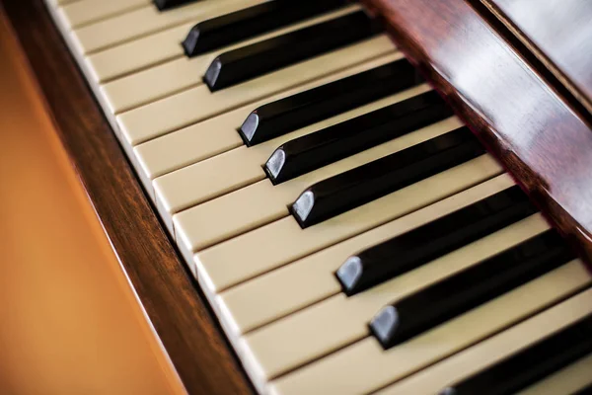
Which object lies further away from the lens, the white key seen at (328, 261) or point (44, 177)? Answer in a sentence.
Out of the white key seen at (328, 261) and point (44, 177), the one further from the camera is point (44, 177).
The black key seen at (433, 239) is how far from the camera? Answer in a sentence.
From where the picture was taken, the black key seen at (433, 239) is about 47.1 centimetres away.
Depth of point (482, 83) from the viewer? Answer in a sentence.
The camera is separated from point (482, 83) by 49.8 centimetres.
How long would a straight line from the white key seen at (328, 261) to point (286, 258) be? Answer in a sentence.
The white key seen at (328, 261) and point (286, 258) are 1.9 centimetres apart.
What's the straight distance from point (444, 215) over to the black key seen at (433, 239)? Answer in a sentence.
The segment joining point (444, 215) and the black key seen at (433, 239) has a length of 1.6 centimetres.
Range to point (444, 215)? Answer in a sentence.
Point (444, 215) appears at a camera distance of 48.1 centimetres.
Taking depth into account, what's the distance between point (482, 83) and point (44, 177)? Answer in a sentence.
A string stretched from point (482, 83) to point (44, 177) would measure 26.6 centimetres.
